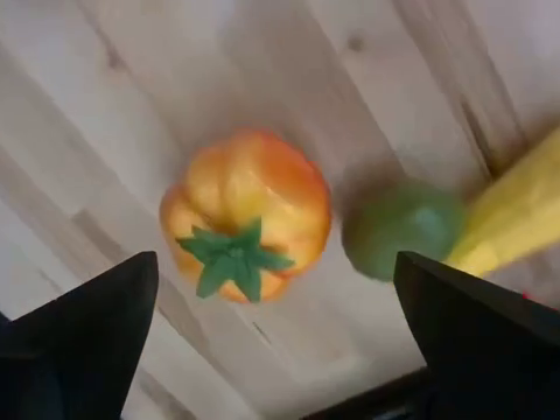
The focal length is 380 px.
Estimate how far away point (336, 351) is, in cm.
25.7
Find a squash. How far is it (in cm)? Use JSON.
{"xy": [544, 194], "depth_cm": 16.9}
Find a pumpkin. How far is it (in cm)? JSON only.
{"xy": [246, 216], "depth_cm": 15.4}
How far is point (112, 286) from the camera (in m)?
0.08
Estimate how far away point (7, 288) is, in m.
0.26
